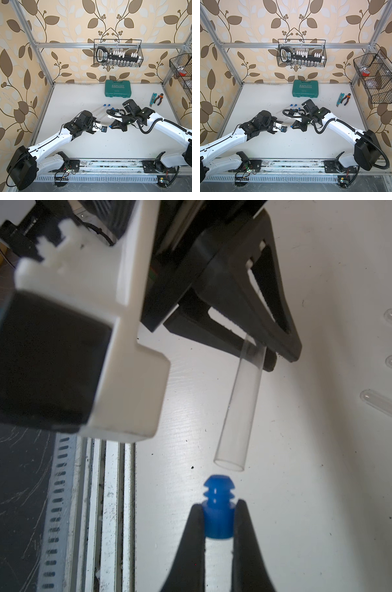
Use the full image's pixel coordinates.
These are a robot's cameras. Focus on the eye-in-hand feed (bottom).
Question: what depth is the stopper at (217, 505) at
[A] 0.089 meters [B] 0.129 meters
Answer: A

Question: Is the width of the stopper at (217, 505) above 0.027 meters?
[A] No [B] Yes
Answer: A

